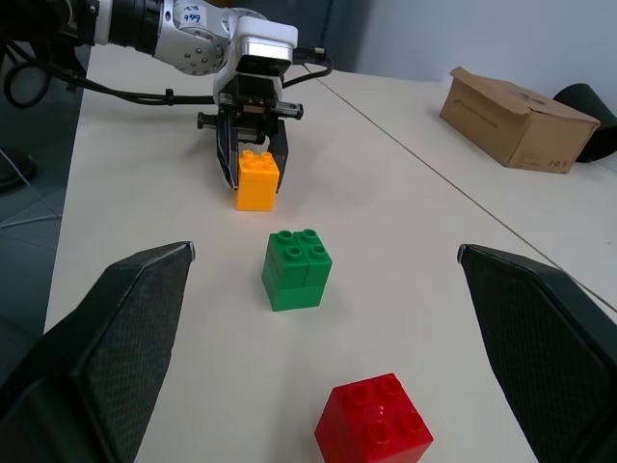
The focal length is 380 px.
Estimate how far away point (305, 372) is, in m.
0.200
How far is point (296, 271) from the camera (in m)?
0.217
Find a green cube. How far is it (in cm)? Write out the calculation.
Location: (296, 268)
Edges: (294, 231), (300, 307)
Apparent size = √((300 − 294)² + (307 − 231)²) = 76 px
True size ≈ 4.7 cm
Distance from the camera = focal length × true size ÷ apparent size = 380 × 4.7 ÷ 76 = 23.5 cm
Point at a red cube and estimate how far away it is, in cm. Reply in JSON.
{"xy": [374, 423], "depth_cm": 14.2}
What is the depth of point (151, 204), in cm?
29.3
